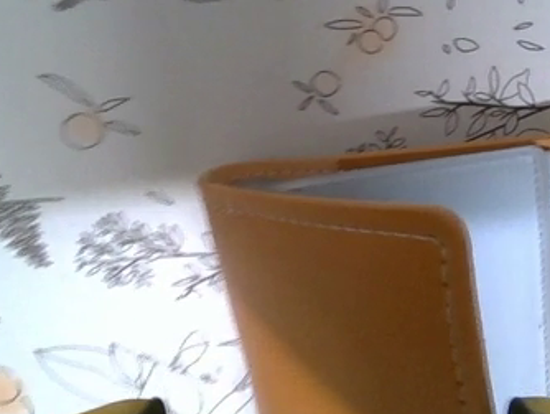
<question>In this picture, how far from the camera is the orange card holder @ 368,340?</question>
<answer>Roughly 9.5 cm.</answer>
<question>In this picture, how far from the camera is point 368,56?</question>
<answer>Roughly 13.4 cm.</answer>
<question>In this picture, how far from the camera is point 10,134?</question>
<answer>Roughly 13.9 cm.</answer>
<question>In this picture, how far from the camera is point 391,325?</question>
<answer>Roughly 9.1 cm.</answer>
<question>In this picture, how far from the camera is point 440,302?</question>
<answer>Roughly 8.4 cm.</answer>
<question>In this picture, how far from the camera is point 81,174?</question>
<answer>Roughly 14.2 cm.</answer>
